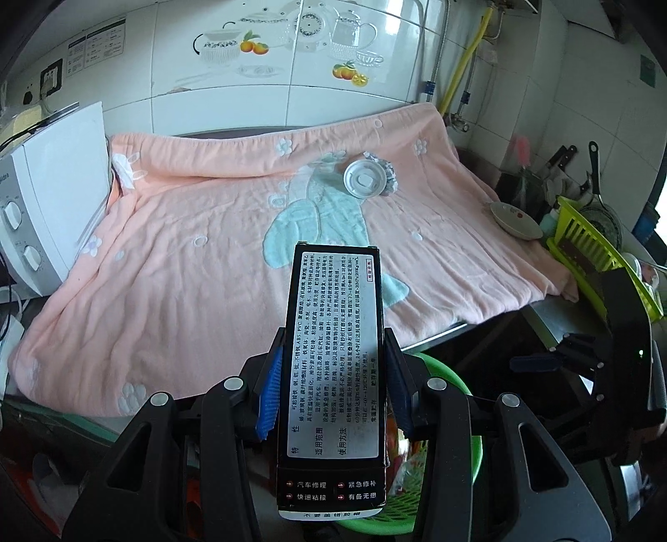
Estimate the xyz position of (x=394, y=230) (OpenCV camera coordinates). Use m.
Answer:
(0.112, -0.074, 0.479)

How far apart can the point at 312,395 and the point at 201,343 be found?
8.20 inches

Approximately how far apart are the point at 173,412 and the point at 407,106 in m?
0.749

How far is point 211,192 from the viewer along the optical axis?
0.485 meters

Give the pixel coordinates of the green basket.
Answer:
[476,456]

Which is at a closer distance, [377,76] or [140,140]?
[140,140]

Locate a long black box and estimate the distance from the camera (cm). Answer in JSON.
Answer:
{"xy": [334, 375], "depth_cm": 9.6}

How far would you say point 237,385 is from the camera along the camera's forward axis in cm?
7.5

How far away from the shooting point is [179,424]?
61mm

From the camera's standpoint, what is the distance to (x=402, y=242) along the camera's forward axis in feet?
1.490

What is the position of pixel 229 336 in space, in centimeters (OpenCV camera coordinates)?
(-11.8, 7.4, 26.1)

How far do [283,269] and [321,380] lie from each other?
0.275m

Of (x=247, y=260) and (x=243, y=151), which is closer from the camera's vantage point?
(x=247, y=260)

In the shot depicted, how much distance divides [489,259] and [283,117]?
56.3cm

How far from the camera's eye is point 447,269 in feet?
1.361

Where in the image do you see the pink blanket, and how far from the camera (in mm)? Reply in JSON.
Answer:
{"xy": [188, 250], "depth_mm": 350}

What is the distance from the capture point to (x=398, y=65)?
0.510 meters

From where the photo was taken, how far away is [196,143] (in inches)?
18.01

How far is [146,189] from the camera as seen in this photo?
17.57 inches

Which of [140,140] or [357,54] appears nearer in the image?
[140,140]
